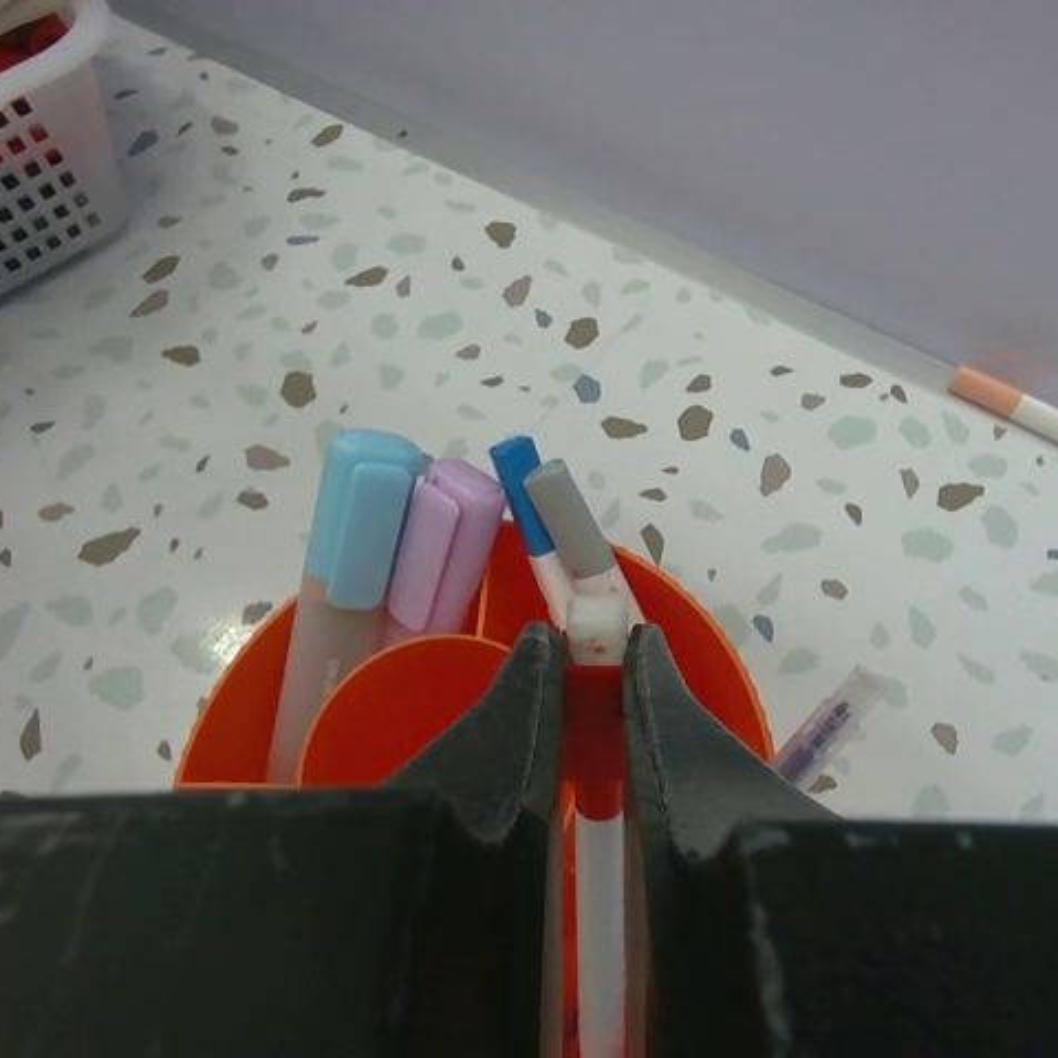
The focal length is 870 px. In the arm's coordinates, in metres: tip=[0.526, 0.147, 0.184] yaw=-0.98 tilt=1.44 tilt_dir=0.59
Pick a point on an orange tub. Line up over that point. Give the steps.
Orange tub: at (232, 710)
Spot straight below the gripper: (613, 856)
Error right in the image ≈ -0.099 m
Error up in the image ≈ 0.019 m
Image right, in the arm's axes = (cos(yaw), sin(yaw)) = (cos(-0.98), sin(-0.98)) = (0.557, -0.830)
Image up, in the arm's axes = (-sin(yaw), cos(yaw)) = (0.830, 0.557)
Move = error right · image right + error up · image up = -0.099 · (0.557, -0.830) + 0.019 · (0.830, 0.557) = (-0.039, 0.093) m
Target = tip + move = (0.526, 0.147) + (-0.039, 0.093) = (0.487, 0.240) m
Length of the move = √((-0.039)² + 0.093²) = 0.101 m
Lined up before moving (within 0.02 m)? 0.101 ≥ 0.02, so no
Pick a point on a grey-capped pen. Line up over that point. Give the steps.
Grey-capped pen: at (563, 521)
Spot straight below the gripper: (613, 856)
Error right in the image ≈ -0.009 m
Error up in the image ≈ 0.057 m
Image right, in the arm's axes = (cos(yaw), sin(yaw)) = (cos(-0.98), sin(-0.98)) = (0.557, -0.830)
Image up, in the arm's axes = (-sin(yaw), cos(yaw)) = (0.830, 0.557)
Move = error right · image right + error up · image up = -0.009 · (0.557, -0.830) + 0.057 · (0.830, 0.557) = (0.042, 0.039) m
Target = tip + move = (0.526, 0.147) + (0.042, 0.039) = (0.568, 0.186) m
Length of the move = √(0.042² + 0.039²) = 0.057 m
Lined up before moving (within 0.02 m)? 0.057 ≥ 0.02, so no
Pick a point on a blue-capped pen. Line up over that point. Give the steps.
Blue-capped pen: at (519, 472)
Spot straight below the gripper: (613, 856)
Error right in the image ≈ -0.020 m
Error up in the image ≈ 0.069 m
Image right, in the arm's axes = (cos(yaw), sin(yaw)) = (cos(-0.98), sin(-0.98)) = (0.557, -0.830)
Image up, in the arm's axes = (-sin(yaw), cos(yaw)) = (0.830, 0.557)
Move = error right · image right + error up · image up = -0.020 · (0.557, -0.830) + 0.069 · (0.830, 0.557) = (0.046, 0.055) m
Target = tip + move = (0.526, 0.147) + (0.046, 0.055) = (0.572, 0.202) m
Length of the move = √(0.046² + 0.055²) = 0.072 m
Lined up before moving (within 0.02 m)? 0.072 ≥ 0.02, so no
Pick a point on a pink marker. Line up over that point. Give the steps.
Pink marker: at (444, 543)
Spot straight below the gripper: (613, 856)
Error right in the image ≈ -0.039 m
Error up in the image ≈ 0.051 m
Image right, in the arm's axes = (cos(yaw), sin(yaw)) = (cos(-0.98), sin(-0.98)) = (0.557, -0.830)
Image up, in the arm's axes = (-sin(yaw), cos(yaw)) = (0.830, 0.557)
Move = error right · image right + error up · image up = -0.039 · (0.557, -0.830) + 0.051 · (0.830, 0.557) = (0.021, 0.061) m
Target = tip + move = (0.526, 0.147) + (0.021, 0.061) = (0.547, 0.208) m
Length of the move = √(0.021² + 0.061²) = 0.065 m
Lined up before moving (within 0.02 m)? 0.065 ≥ 0.02, so no
